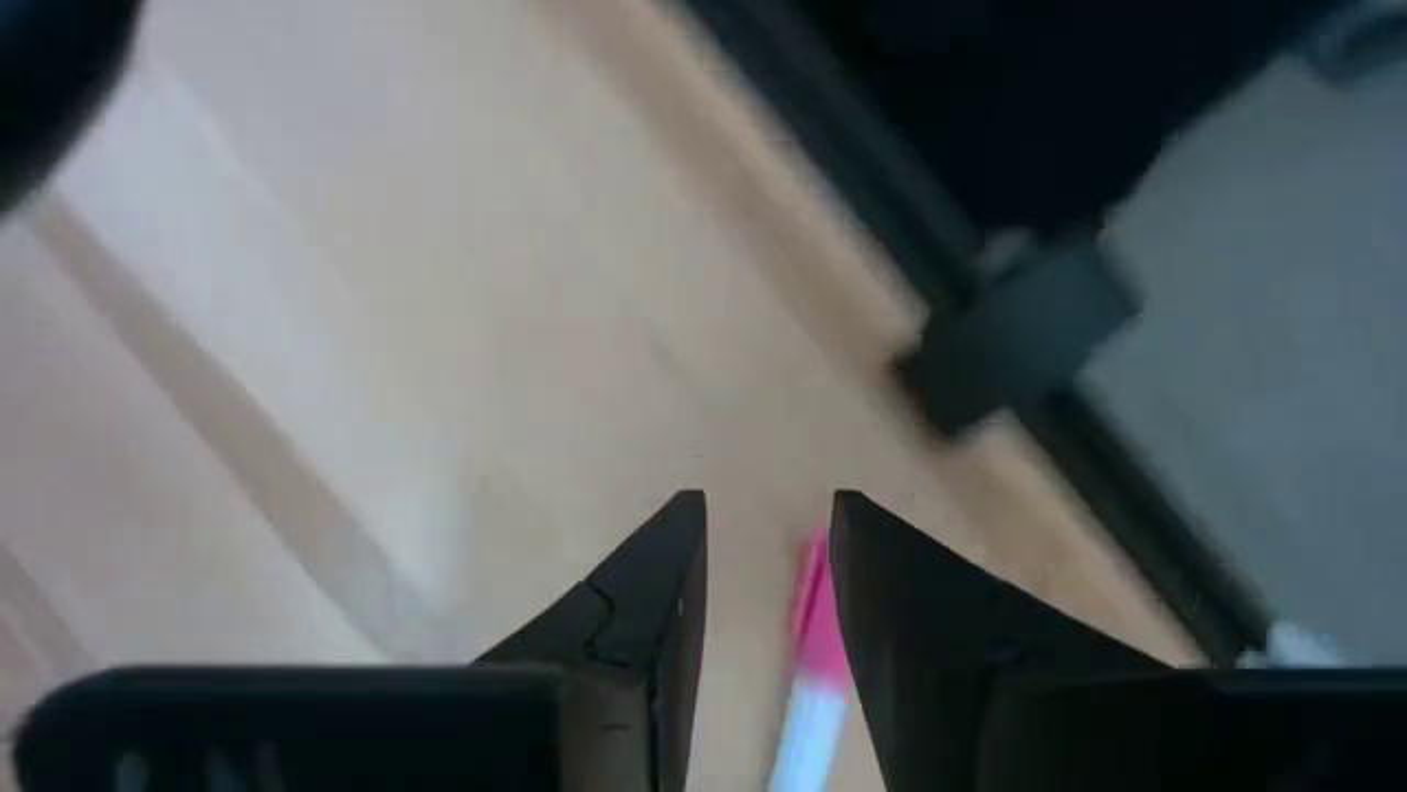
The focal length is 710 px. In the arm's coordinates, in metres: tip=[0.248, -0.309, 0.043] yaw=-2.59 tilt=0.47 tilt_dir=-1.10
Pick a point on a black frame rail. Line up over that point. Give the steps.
Black frame rail: at (968, 262)
Spot straight below the gripper: (744, 515)
Offset right in the image ≈ 0.057 m
Offset up in the image ≈ 0.061 m
Image right, in the arm's axes = (cos(yaw), sin(yaw)) = (cos(-2.59), sin(-2.59)) = (-0.852, -0.524)
Image up, in the arm's axes = (-sin(yaw), cos(yaw)) = (0.524, -0.852)
Move = offset right × image right + offset up × image up = 0.057 × (-0.852, -0.524) + 0.061 × (0.524, -0.852) = (-0.017, -0.082) m
New position = tip + move = (0.248, -0.309) + (-0.017, -0.082) = (0.231, -0.391) m
Length of the move = √((-0.017)² + (-0.082)²) = 0.084 m
Lined up before the move (within 0.02 m)? 0.084 ≥ 0.02, so no
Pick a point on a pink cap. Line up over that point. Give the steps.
Pink cap: at (812, 599)
Spot straight below the gripper: (744, 515)
Offset right in the image ≈ 0.016 m
Offset up in the image ≈ -0.019 m
Image right, in the arm's axes = (cos(yaw), sin(yaw)) = (cos(-2.59), sin(-2.59)) = (-0.852, -0.524)
Image up, in the arm's axes = (-sin(yaw), cos(yaw)) = (0.524, -0.852)
Move = offset right × image right + offset up × image up = 0.016 × (-0.852, -0.524) + (-0.019) × (0.524, -0.852) = (-0.024, 0.008) m
New position = tip + move = (0.248, -0.309) + (-0.024, 0.008) = (0.224, -0.301) m
Length of the move = √((-0.024)² + 0.008²) = 0.025 m
Lined up before the move (within 0.02 m)? 0.025 ≥ 0.02, so no
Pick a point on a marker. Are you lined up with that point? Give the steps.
Marker: at (805, 674)
Spot straight below the gripper: (744, 515)
Offset right in the image ≈ 0.014 m
Offset up in the image ≈ -0.037 m
Image right, in the arm's axes = (cos(yaw), sin(yaw)) = (cos(-2.59), sin(-2.59)) = (-0.852, -0.524)
Image up, in the arm's axes = (-sin(yaw), cos(yaw)) = (0.524, -0.852)
Move = offset right × image right + offset up × image up = 0.014 × (-0.852, -0.524) + (-0.037) × (0.524, -0.852) = (-0.031, 0.024) m
New position = tip + move = (0.248, -0.309) + (-0.031, 0.024) = (0.217, -0.285) m
Length of the move = √((-0.031)² + 0.024²) = 0.039 m
Lined up (within 0.02 m)? 0.039 ≥ 0.02, so no
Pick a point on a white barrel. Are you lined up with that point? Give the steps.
White barrel: at (801, 744)
Spot straight below the gripper: (744, 515)
Offset right in the image ≈ 0.012 m
Offset up in the image ≈ -0.052 m
Image right, in the arm's axes = (cos(yaw), sin(yaw)) = (cos(-2.59), sin(-2.59)) = (-0.852, -0.524)
Image up, in the arm's axes = (-sin(yaw), cos(yaw)) = (0.524, -0.852)
Move = offset right × image right + offset up × image up = 0.012 × (-0.852, -0.524) + (-0.052) × (0.524, -0.852) = (-0.037, 0.038) m
New position = tip + move = (0.248, -0.309) + (-0.037, 0.038) = (0.211, -0.271) m
Length of the move = √((-0.037)² + 0.038²) = 0.053 m
Lined up (within 0.02 m)? 0.053 ≥ 0.02, so no
